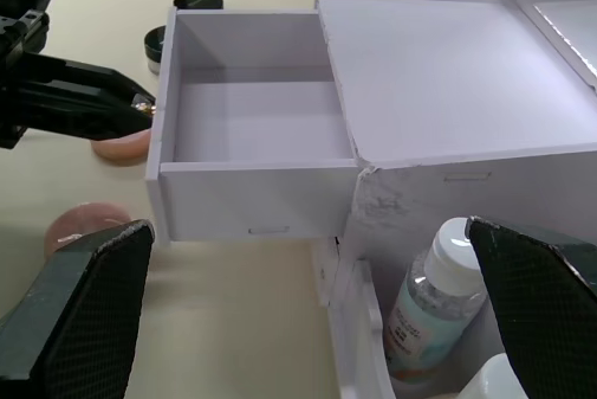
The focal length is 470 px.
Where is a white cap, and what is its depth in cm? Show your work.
Position in the image: (453, 271)
Endpoints: (440, 227), (459, 295)
Apparent size = sqrt((459 - 440)^2 + (295 - 227)^2) = 71 px
True size: about 2.6 cm
Distance = focal length * true size / apparent size = 470 * 2.6 / 71 = 17.2 cm
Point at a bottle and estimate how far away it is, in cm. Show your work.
Position in the image: (442, 293)
Endpoints: (404, 280), (467, 324)
Apparent size = sqrt((467 - 404)^2 + (324 - 280)^2) = 77 px
True size: about 2.9 cm
Distance = focal length * true size / apparent size = 470 * 2.9 / 77 = 17.7 cm
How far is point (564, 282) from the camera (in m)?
0.071
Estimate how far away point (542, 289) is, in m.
0.077
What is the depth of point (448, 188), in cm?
19.2
